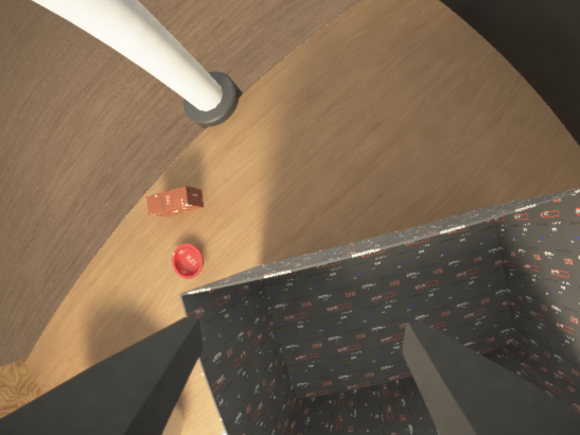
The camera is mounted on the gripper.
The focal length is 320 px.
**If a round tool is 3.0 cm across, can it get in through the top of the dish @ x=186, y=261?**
yes

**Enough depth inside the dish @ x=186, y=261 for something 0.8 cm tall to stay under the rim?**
yes

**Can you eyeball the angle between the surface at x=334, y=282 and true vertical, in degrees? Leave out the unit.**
90

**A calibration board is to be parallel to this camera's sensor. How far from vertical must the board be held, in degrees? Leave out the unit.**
79

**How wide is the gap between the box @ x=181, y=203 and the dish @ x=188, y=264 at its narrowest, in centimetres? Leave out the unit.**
4.9

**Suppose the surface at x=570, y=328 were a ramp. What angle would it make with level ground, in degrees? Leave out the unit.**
90

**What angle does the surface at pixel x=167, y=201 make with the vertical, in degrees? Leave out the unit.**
90

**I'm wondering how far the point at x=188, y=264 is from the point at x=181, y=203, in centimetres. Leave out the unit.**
10.4

